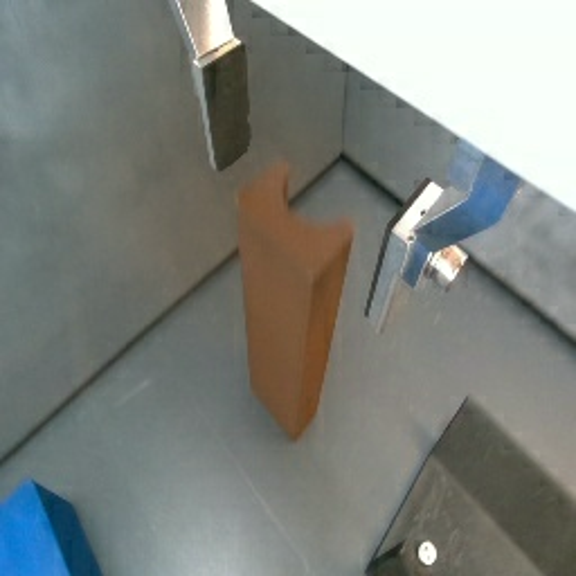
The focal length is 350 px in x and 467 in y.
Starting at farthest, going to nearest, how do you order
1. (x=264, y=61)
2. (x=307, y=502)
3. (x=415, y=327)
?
1. (x=264, y=61)
2. (x=415, y=327)
3. (x=307, y=502)

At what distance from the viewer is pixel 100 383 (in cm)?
27.5

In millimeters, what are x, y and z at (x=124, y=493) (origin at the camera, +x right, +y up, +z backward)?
(-108, -106, -239)

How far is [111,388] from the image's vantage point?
0.273 m

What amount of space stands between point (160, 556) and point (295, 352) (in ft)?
0.464

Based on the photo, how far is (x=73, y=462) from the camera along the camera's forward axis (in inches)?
9.74

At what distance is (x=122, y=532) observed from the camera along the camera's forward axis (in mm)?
229

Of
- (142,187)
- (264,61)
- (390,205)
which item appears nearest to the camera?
(142,187)

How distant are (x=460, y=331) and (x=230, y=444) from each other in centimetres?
20.6

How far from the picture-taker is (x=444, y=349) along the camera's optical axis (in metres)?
0.295

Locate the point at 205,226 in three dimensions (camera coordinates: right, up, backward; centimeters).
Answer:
(-6.7, 4.1, -31.2)

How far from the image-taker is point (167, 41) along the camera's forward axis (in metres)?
0.286

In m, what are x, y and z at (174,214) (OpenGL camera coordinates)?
(-0.090, 0.046, -0.296)

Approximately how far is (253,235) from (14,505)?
17.3 cm

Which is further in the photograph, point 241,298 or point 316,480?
point 241,298

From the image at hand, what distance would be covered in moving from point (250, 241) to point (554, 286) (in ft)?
0.927

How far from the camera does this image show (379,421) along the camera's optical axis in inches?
10.48

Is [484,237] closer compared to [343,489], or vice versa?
[343,489]

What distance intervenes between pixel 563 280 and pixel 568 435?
0.096m

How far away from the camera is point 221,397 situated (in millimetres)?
272

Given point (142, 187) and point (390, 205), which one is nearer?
point (142, 187)

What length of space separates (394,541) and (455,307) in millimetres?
165

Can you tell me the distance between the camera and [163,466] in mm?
248
